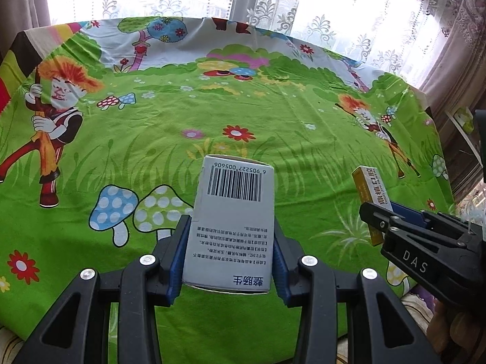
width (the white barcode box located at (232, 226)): 3.9 cm
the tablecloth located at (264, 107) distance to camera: 32.2 cm
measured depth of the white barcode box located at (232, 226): 9.5 cm
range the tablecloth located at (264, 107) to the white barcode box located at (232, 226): 26.3 cm
